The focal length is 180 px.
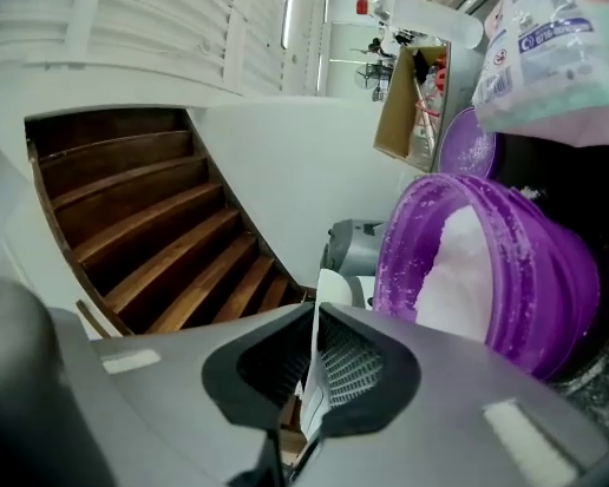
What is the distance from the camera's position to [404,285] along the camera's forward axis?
0.185m

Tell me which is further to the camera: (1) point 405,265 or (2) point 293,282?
(2) point 293,282

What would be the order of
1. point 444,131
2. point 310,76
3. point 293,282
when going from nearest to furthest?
point 444,131 < point 293,282 < point 310,76

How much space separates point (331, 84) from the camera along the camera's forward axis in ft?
11.819

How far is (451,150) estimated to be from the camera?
0.812 feet

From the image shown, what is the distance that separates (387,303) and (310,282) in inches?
66.41

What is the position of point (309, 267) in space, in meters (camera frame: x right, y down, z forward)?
(0.050, 0.231, 1.747)

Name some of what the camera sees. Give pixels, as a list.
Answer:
- tub (501, 272)

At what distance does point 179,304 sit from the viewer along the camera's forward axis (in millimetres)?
931

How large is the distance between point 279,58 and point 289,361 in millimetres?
4095

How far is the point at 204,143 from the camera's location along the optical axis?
4.350 feet

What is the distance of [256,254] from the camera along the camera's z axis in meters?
1.682

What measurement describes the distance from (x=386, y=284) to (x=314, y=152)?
1.306m

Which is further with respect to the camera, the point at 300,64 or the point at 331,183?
the point at 300,64

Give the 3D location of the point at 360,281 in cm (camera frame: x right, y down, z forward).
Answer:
(18.9, 13.3, 59.3)

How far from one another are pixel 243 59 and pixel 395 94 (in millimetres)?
2338

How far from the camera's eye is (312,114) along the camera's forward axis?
1.131 m

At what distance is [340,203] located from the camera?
4.628 feet
